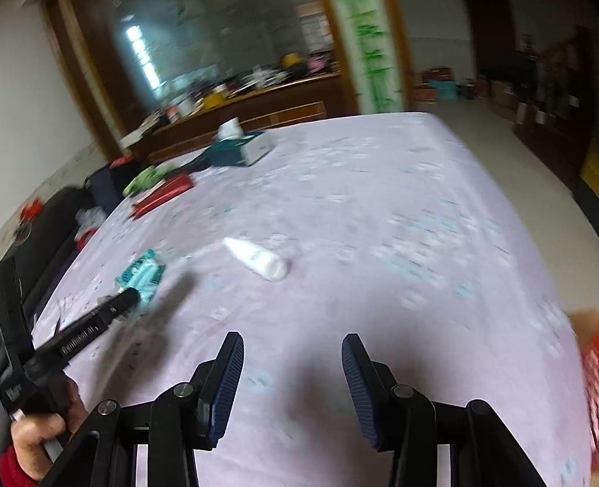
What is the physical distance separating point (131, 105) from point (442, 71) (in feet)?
13.358

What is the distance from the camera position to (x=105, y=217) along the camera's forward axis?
1138 millimetres

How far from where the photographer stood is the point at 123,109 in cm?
118.3

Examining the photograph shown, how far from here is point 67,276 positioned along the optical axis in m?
0.472

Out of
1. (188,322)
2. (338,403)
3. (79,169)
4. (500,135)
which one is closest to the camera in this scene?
(338,403)

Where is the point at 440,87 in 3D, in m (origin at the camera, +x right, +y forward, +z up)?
(2.088, 3.075, 2.377)

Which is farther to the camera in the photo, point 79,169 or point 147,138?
point 79,169

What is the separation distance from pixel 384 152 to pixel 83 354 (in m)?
0.600

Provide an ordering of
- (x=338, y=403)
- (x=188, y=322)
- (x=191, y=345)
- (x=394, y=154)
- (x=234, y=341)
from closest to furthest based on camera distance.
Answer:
(x=234, y=341) → (x=338, y=403) → (x=191, y=345) → (x=188, y=322) → (x=394, y=154)

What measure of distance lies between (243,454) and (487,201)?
0.389 meters

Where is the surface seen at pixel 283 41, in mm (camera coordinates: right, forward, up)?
(-209, 3124, 3014)

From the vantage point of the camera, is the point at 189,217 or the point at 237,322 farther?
the point at 189,217

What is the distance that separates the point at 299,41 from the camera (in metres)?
3.217

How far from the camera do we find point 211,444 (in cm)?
5.9

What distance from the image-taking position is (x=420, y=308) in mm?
212

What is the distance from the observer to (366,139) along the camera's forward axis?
1.703 feet

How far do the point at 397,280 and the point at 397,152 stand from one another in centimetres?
29.9

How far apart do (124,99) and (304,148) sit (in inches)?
54.85

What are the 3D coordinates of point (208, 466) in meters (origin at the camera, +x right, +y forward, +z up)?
(-0.071, 0.146, -0.173)

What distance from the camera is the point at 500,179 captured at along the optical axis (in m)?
1.524

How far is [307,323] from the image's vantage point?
23.2 centimetres

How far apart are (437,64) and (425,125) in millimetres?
4159

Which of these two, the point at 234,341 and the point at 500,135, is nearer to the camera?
the point at 234,341
